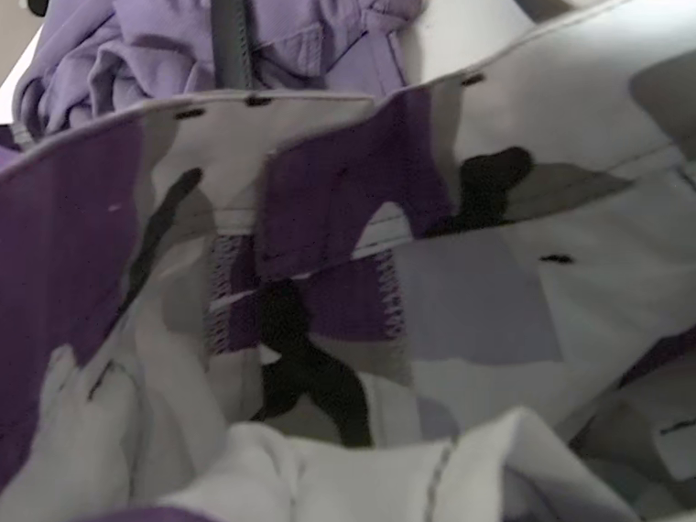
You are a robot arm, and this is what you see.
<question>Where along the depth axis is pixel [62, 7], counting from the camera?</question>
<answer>~19.4 in</answer>
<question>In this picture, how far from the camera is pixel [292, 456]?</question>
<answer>~3.2 in</answer>
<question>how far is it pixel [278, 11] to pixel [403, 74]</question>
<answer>~3.5 in</answer>
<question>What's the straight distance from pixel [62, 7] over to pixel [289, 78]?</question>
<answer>~9.9 in</answer>
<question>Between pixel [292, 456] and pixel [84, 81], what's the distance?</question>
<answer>~16.2 in</answer>
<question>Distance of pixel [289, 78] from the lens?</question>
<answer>~15.5 in</answer>
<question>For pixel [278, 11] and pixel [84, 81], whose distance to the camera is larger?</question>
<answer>pixel [84, 81]</answer>
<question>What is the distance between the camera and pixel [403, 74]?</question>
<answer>~15.5 in</answer>
